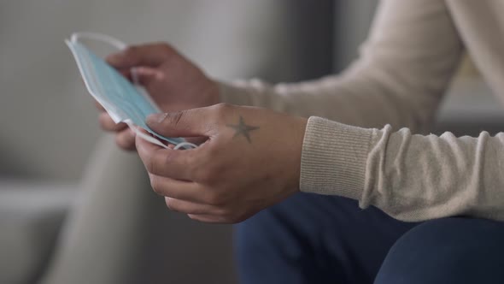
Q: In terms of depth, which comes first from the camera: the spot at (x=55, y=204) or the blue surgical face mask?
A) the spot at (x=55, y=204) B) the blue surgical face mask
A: B) the blue surgical face mask
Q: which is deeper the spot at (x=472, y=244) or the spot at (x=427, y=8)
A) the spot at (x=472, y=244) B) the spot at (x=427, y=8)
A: B) the spot at (x=427, y=8)
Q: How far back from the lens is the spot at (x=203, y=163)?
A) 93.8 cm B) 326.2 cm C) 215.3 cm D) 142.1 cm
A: A) 93.8 cm
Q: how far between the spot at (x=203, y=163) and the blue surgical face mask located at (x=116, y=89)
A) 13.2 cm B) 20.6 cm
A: B) 20.6 cm
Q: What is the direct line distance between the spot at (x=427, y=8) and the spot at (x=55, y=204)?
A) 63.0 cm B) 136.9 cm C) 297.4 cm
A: A) 63.0 cm
